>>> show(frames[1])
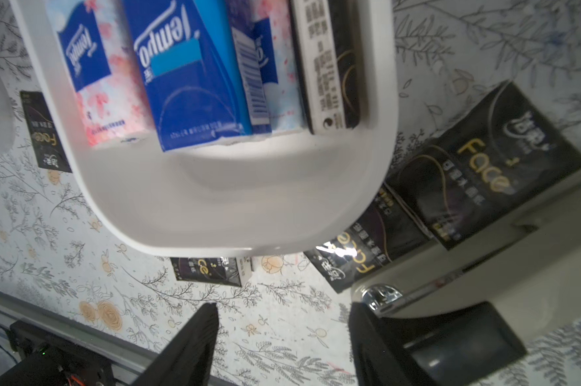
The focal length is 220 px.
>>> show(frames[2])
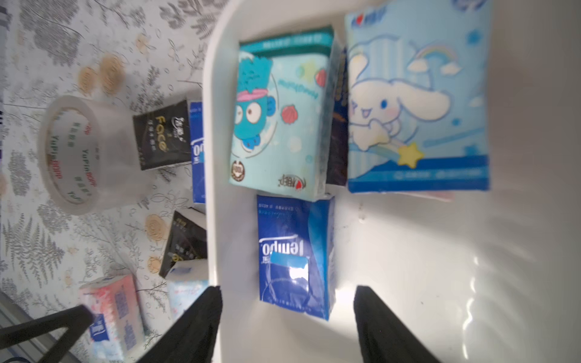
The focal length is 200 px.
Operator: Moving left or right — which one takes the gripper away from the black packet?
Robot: Right.
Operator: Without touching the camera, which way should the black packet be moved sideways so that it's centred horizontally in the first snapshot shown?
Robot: Left.
